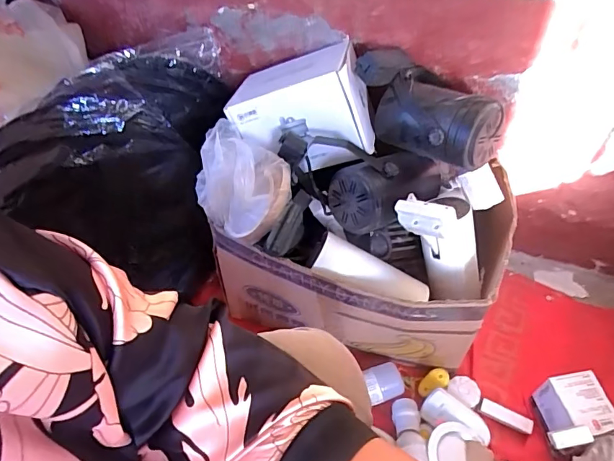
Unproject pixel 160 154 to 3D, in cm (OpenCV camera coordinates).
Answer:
(-26.0, -13.5, 80.2)

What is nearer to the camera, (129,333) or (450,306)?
(129,333)

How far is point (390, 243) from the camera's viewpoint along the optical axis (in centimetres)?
71.8

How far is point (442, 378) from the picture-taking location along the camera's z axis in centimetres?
77.2

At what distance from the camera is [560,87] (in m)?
0.663

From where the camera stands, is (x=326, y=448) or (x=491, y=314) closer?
(x=326, y=448)

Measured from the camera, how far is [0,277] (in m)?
0.180

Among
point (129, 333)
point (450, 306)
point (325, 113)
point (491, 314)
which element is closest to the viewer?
point (129, 333)

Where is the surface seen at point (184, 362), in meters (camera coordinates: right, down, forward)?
(-0.077, 0.083, 0.284)

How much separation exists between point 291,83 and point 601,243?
65.2cm

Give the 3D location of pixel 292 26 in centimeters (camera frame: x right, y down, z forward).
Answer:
(-2.4, -33.0, 74.1)

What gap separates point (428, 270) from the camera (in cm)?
69.4

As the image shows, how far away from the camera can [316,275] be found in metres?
0.644

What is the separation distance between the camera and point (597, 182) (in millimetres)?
758

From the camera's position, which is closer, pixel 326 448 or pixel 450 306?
pixel 326 448

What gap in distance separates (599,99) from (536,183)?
0.586 ft

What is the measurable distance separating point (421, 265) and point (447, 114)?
0.247m

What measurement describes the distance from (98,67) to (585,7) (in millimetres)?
705

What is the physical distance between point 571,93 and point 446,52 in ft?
0.615

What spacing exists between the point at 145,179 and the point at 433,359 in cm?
58.3

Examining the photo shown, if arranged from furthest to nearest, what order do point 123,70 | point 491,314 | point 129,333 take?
1. point 491,314
2. point 123,70
3. point 129,333

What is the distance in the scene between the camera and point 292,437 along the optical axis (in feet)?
0.859

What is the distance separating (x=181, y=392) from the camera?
0.275 metres
